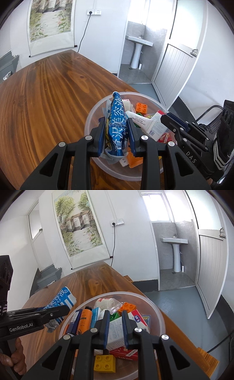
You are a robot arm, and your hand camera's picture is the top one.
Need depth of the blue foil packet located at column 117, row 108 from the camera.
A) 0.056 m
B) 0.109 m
B) 0.109 m
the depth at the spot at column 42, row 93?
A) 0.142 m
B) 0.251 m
B) 0.251 m
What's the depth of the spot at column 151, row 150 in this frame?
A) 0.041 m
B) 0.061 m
B) 0.061 m
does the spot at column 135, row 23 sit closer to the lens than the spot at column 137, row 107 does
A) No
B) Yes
A) No
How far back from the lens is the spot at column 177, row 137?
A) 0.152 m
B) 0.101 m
B) 0.101 m
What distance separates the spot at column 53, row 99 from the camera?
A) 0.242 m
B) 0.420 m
A) 0.242 m
